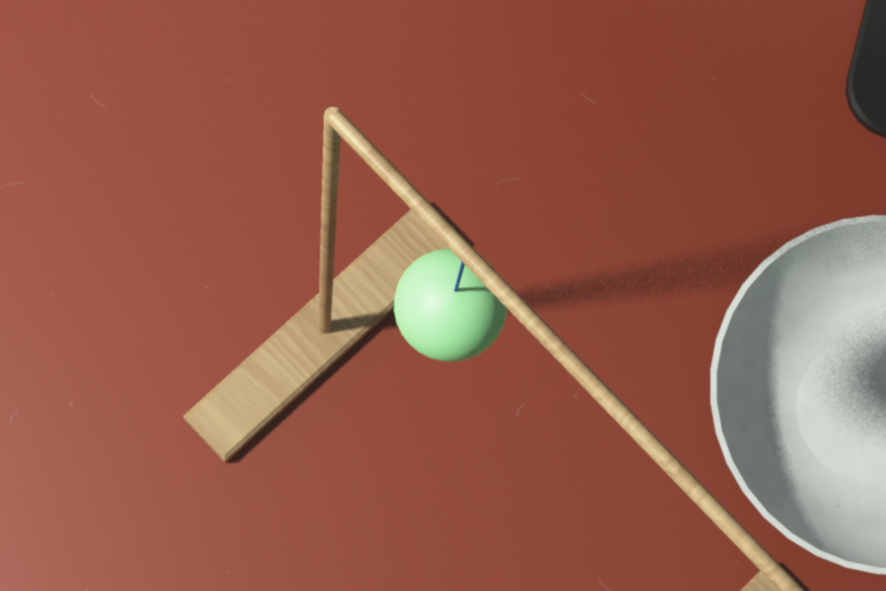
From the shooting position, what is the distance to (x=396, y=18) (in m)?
1.28

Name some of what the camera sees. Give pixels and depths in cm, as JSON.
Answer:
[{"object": "ball", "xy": [445, 309], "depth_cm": 92.2}]

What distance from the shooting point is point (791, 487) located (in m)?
1.22

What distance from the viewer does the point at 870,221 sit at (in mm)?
1212

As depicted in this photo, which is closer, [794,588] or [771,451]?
[794,588]

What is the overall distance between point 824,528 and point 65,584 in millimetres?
367

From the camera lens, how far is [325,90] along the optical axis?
1266mm

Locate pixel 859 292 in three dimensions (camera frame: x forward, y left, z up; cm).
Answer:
(124.4, -20.8, 0.2)

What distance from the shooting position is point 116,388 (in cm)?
122.7

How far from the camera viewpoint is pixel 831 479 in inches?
48.48

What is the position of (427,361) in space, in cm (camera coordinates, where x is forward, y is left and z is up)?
(123.8, 0.8, -3.3)

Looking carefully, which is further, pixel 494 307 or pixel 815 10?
pixel 815 10

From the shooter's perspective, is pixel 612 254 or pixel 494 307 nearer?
pixel 494 307

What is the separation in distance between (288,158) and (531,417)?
179mm

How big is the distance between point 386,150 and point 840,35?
243mm

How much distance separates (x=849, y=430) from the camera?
4.062ft

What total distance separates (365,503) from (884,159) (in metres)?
0.32

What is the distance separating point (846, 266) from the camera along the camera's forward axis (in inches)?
48.60
